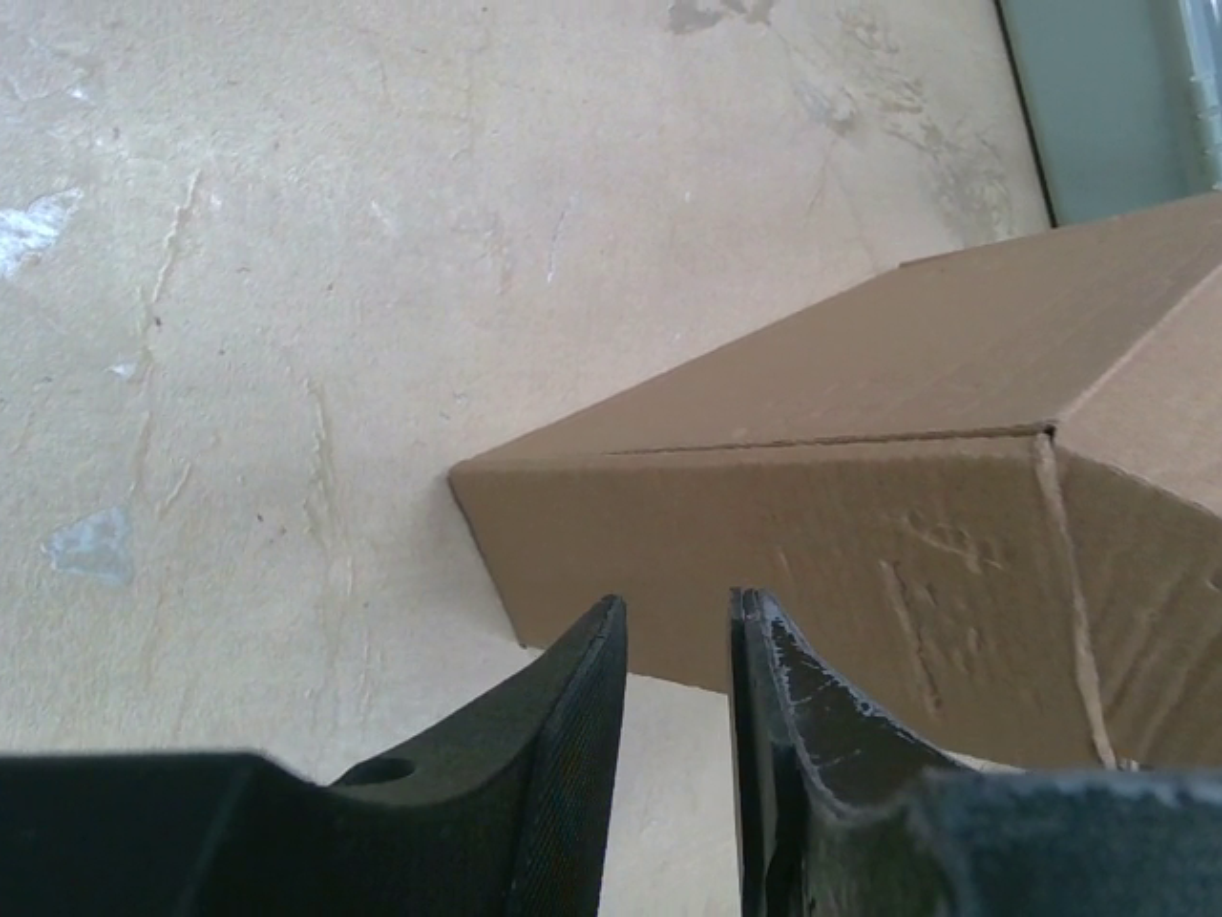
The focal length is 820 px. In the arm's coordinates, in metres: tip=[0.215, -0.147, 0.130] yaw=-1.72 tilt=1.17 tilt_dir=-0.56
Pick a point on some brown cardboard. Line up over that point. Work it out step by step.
Brown cardboard: at (1110, 472)
Where the gripper would land: (415, 598)
Gap right in the image: about 0.017 m
Gap up in the image: about 0.018 m
Image right, in the arm's axes = (cos(yaw), sin(yaw)) = (cos(-1.72), sin(-1.72)) = (-0.149, -0.989)
Image up, in the arm's axes = (-sin(yaw), cos(yaw)) = (0.989, -0.149)
Move = gap right * image right + gap up * image up = 0.017 * (-0.149, -0.989) + 0.018 * (0.989, -0.149) = (0.015, -0.019) m
Goal = tip + move = (0.215, -0.147) + (0.015, -0.019) = (0.230, -0.166) m
Length of the move = sqrt(0.015^2 + (-0.019)^2) = 0.024 m
Lined up before the move (within 0.02 m)? 0.024 >= 0.02, so no
